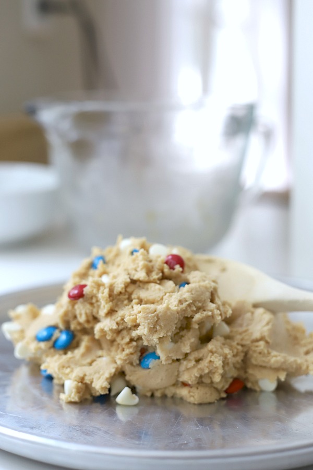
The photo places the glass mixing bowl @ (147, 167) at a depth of 0.998m.
